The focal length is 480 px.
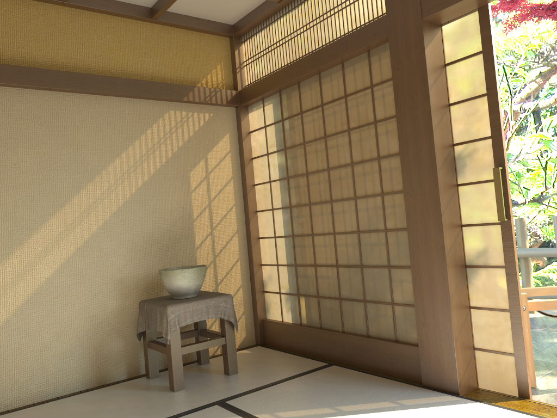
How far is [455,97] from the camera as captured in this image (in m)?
2.96

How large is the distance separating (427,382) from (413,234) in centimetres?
91

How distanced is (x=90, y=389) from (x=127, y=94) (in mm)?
2276

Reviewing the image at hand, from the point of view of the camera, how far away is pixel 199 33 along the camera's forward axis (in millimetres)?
4401

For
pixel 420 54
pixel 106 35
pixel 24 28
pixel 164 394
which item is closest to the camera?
pixel 420 54

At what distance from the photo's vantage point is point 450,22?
2.96 m

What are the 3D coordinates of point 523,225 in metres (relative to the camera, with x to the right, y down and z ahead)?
(2.65, 0.17, 5.24)

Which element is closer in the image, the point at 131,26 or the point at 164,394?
the point at 164,394

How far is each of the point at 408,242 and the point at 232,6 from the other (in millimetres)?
2535

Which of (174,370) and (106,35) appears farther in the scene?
(106,35)

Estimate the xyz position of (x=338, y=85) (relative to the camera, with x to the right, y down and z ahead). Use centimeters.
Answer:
(44, -92, 360)

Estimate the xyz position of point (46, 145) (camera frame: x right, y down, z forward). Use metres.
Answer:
(-1.71, -0.47, 3.55)

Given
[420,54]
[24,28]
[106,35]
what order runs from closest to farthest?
[420,54] < [24,28] < [106,35]

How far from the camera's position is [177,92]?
4.14 meters

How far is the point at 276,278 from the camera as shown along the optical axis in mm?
4338

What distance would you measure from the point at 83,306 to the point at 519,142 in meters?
7.29

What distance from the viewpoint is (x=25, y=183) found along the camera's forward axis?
344 centimetres

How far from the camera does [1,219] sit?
3336mm

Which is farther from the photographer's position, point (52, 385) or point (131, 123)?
point (131, 123)

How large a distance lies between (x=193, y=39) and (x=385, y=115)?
6.77 ft

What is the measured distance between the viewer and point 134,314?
3.83 metres

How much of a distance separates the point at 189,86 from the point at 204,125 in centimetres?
37

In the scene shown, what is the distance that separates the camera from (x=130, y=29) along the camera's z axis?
4.01m
